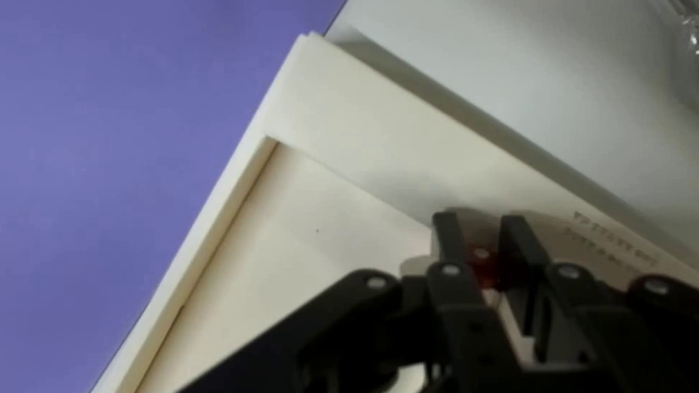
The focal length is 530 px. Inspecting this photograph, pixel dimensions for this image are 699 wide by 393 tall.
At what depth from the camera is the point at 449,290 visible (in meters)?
0.118

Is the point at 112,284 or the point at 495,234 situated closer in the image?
the point at 495,234

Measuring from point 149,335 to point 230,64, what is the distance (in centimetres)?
10.8

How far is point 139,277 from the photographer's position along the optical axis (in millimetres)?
217

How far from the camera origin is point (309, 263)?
207mm

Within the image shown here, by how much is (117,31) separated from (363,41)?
0.293 feet

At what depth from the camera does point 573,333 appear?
101mm

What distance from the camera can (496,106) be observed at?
194 millimetres

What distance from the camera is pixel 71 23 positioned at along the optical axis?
19.7 cm

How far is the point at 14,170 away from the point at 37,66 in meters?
0.041

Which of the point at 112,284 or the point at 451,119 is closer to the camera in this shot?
the point at 451,119

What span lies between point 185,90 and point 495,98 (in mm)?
116

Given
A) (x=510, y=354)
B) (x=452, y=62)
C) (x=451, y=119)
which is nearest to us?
(x=510, y=354)

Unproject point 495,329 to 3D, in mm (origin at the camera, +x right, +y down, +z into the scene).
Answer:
(27, 25, 96)

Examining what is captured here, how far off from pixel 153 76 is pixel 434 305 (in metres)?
0.143

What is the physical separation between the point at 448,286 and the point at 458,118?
93mm

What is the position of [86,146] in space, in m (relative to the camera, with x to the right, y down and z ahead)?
(-0.099, -0.019, 0.207)

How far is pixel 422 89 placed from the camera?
0.194 metres

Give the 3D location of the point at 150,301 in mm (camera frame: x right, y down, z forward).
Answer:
(-78, 42, 214)

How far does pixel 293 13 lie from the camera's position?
191mm

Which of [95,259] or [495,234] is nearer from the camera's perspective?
[495,234]

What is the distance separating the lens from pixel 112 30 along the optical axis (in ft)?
0.646

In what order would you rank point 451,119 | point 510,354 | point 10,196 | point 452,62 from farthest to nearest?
point 10,196
point 452,62
point 451,119
point 510,354
